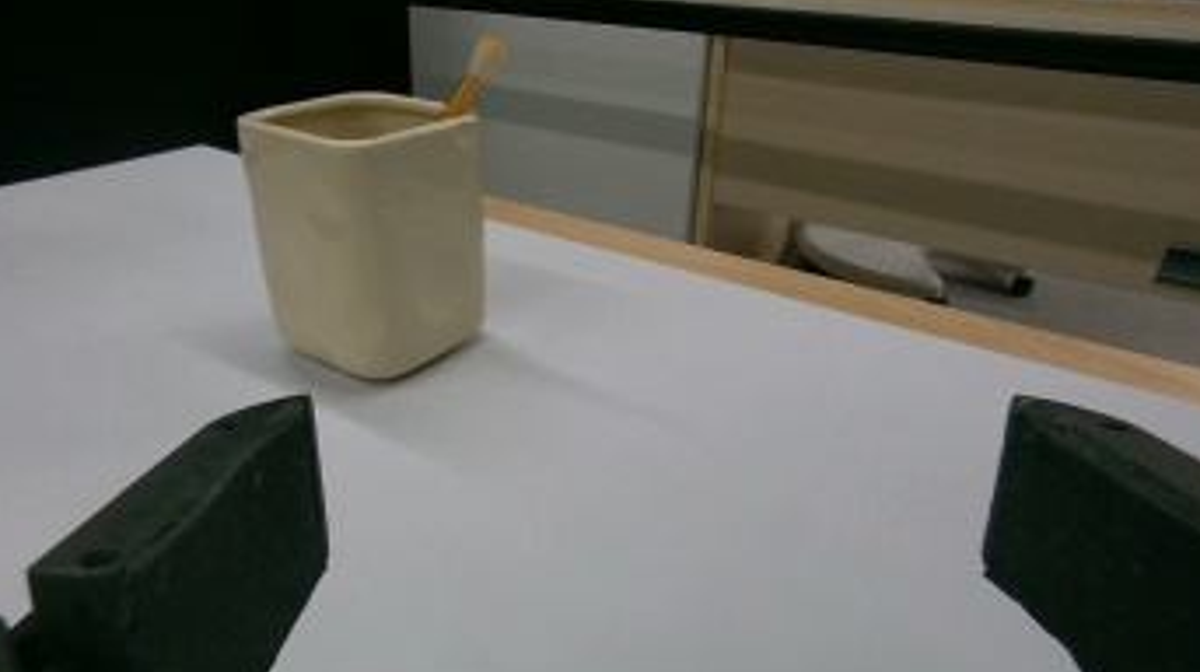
Query: Would you mind estimating how wide the cream square cup is? Reply in plain English.
Result: 9.4 centimeters
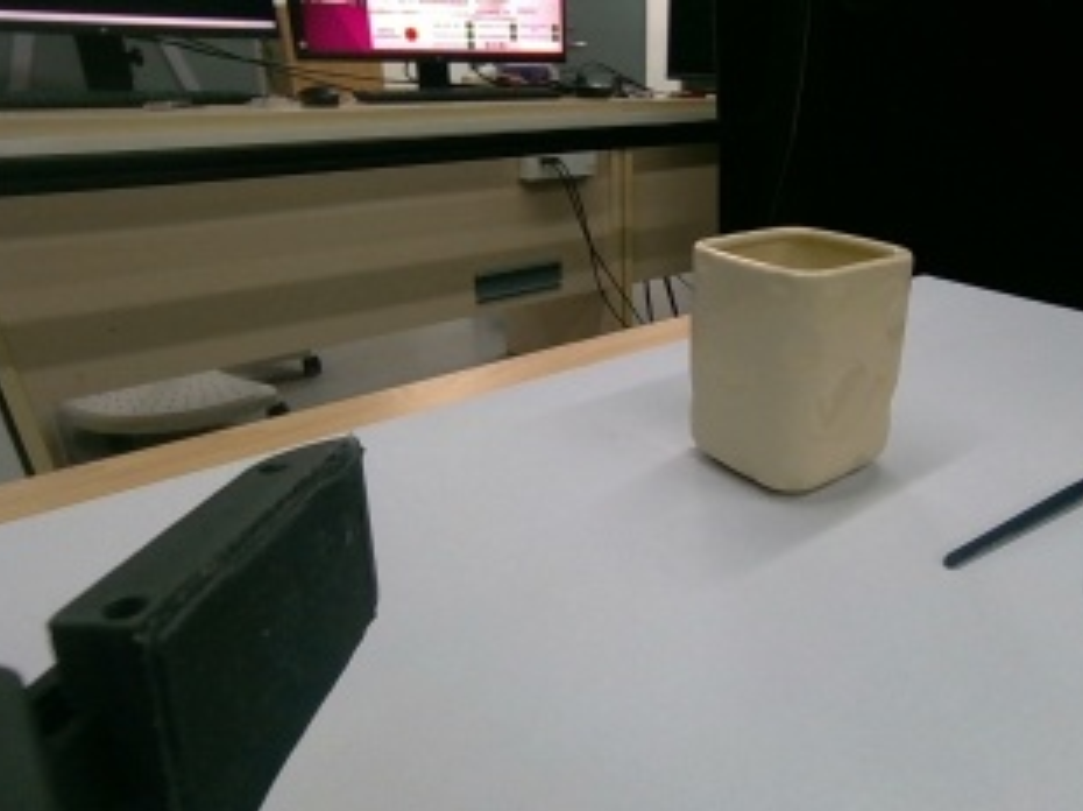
Query: Would you mind estimating how wide the cup is? Reply in plain English.
Result: 9.6 centimeters
